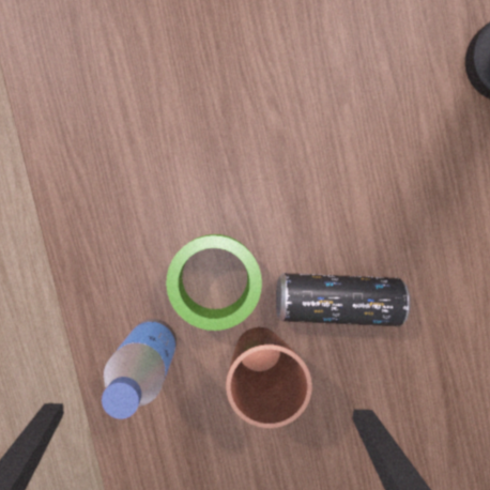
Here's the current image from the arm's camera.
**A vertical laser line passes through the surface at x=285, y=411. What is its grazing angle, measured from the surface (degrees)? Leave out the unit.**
5

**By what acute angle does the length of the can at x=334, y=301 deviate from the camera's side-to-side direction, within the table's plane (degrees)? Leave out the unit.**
3

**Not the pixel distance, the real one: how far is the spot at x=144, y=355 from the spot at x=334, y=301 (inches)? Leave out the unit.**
7.9

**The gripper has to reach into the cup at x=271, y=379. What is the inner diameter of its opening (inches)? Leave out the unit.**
2.8

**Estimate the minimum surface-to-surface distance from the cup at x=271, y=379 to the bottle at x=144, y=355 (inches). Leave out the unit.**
2.3

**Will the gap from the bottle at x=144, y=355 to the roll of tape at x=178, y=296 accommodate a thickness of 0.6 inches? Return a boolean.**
True

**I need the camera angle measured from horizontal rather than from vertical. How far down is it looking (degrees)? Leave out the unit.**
85

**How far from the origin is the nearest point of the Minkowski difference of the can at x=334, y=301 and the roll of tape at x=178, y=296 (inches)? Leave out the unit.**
0.8

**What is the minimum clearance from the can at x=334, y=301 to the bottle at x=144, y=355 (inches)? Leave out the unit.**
4.7

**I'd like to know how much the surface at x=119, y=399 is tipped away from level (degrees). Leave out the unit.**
0

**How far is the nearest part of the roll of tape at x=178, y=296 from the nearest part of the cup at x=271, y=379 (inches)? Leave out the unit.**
0.7

